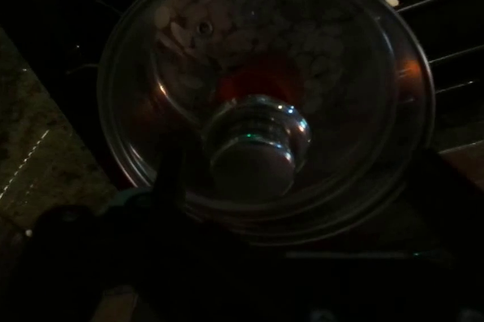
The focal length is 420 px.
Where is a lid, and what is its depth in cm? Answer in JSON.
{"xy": [249, 71], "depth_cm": 29.2}
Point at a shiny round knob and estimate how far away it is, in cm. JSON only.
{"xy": [257, 137], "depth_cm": 20.2}
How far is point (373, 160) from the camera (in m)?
0.264
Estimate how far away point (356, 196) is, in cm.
27.0
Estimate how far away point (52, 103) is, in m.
0.447
